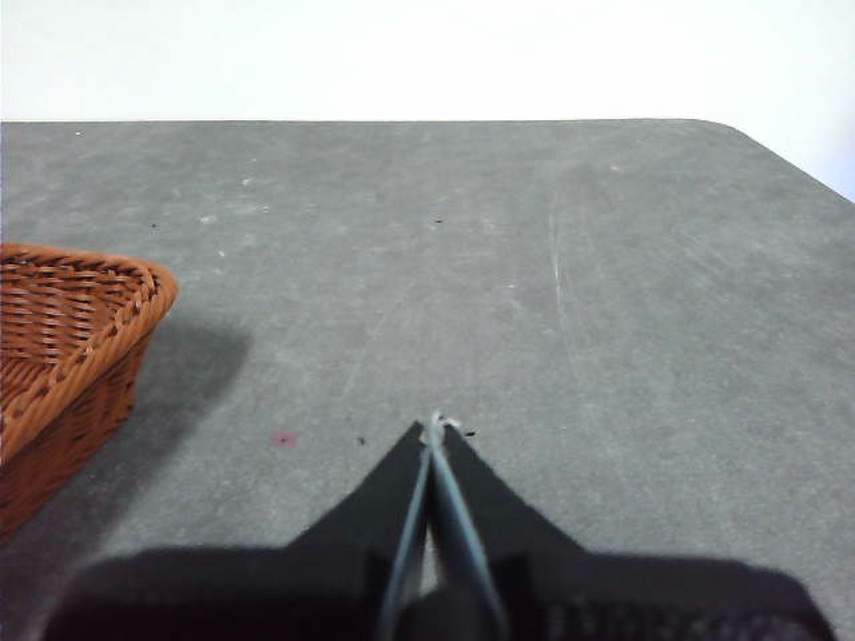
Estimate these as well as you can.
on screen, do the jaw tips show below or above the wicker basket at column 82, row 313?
The jaw tips appear below the wicker basket at column 82, row 313 in the picture.
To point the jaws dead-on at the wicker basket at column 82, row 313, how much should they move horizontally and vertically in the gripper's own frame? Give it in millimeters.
Move the gripper 175mm left and 33mm down.
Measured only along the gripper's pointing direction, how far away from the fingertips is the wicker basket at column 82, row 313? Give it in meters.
0.165m forward.
